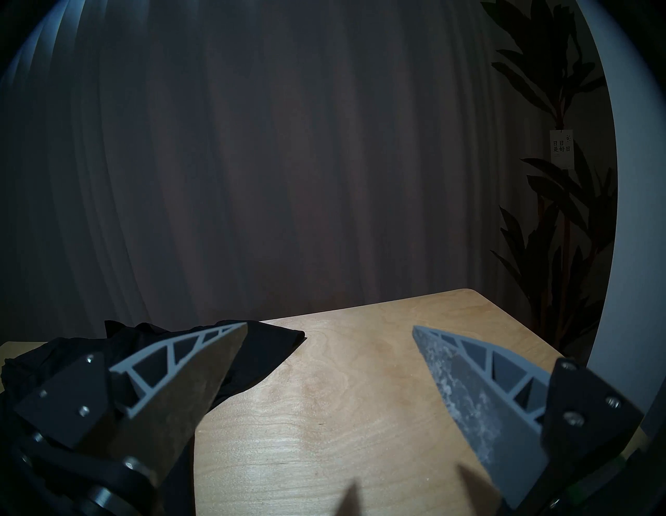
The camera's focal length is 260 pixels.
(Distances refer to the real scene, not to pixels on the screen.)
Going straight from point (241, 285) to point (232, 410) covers 85 cm.
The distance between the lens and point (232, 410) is 26 cm.
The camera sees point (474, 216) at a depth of 98 cm.
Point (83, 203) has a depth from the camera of 89 cm.
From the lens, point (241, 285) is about 107 cm away.
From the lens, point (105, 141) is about 84 cm away.
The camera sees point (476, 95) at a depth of 86 cm.
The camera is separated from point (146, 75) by 81 cm.
